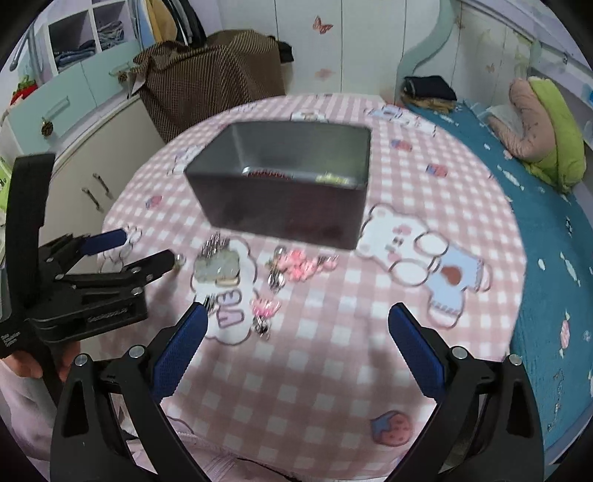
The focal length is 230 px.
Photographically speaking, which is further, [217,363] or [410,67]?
[410,67]

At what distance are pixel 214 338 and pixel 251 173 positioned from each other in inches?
7.25

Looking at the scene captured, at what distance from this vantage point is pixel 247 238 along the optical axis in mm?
205

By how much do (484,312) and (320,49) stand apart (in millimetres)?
1564

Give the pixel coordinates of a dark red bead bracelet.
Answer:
(269, 174)

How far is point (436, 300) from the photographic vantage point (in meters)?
0.151

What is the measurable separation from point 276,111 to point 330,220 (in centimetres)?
32.2

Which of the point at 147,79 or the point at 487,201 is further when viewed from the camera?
the point at 147,79

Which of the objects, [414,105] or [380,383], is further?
[414,105]

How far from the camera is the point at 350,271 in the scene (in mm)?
176

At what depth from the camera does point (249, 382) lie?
131mm

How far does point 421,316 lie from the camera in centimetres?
14.6

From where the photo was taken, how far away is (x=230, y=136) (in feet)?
0.717

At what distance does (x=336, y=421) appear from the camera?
0.111m

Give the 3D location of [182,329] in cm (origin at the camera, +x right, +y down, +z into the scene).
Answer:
(-4.8, 3.7, 8.2)

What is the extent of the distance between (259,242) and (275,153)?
105 millimetres

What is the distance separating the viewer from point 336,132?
0.198 meters

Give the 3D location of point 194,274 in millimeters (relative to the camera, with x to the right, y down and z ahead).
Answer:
(-88, 29, 184)
